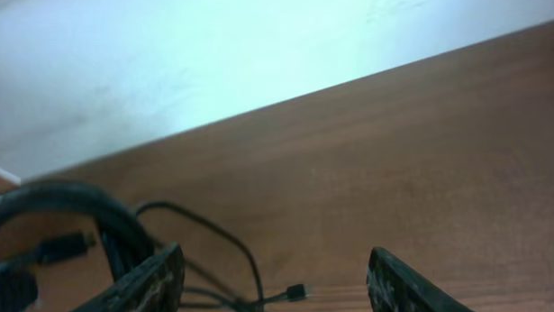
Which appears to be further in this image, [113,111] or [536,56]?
[113,111]

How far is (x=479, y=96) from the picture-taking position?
1.529ft

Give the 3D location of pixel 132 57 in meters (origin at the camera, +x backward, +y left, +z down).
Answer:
(-0.550, 0.272, -0.186)

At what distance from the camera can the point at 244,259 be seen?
1.507ft

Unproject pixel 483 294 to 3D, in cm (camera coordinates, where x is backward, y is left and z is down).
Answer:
(-32.3, -23.1, 15.5)

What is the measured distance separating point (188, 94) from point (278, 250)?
0.377 meters

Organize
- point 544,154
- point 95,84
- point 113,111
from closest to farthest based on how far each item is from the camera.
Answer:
point 544,154 < point 95,84 < point 113,111

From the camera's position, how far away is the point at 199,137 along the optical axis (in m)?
0.680

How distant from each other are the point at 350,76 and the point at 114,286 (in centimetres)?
58.5

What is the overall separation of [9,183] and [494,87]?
4.027ft

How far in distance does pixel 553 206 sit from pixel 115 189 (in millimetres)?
788

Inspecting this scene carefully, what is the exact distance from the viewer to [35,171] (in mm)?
844

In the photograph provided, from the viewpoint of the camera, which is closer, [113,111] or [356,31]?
[356,31]

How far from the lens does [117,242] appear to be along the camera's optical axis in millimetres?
148

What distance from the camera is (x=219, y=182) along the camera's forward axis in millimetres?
575

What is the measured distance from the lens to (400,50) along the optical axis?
0.539 metres

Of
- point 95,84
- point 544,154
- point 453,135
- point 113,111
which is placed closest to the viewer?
point 544,154

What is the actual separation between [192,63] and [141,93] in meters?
0.143

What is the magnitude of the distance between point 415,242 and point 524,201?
0.140 metres

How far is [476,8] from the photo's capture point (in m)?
0.479

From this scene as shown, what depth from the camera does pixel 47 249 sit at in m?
0.155

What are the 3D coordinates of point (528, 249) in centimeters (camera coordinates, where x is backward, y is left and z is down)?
(-33.1, -28.8, 10.7)

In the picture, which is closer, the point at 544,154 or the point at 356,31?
the point at 544,154
